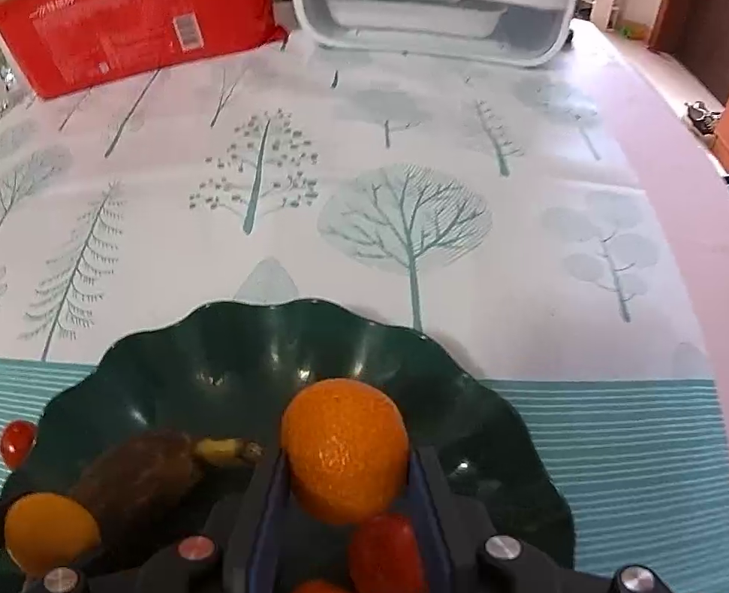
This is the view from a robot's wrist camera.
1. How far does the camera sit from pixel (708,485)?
Roughly 16.8 centimeters from the viewpoint.
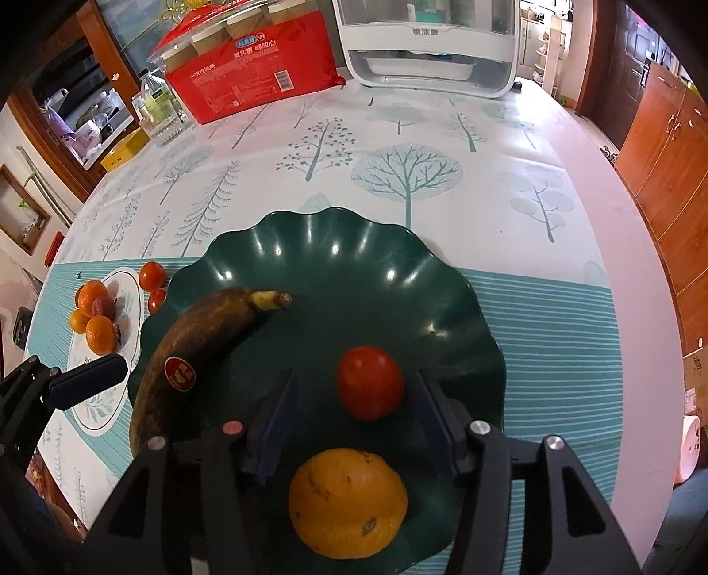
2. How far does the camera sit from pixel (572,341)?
Roughly 13.6 centimeters from the viewpoint.
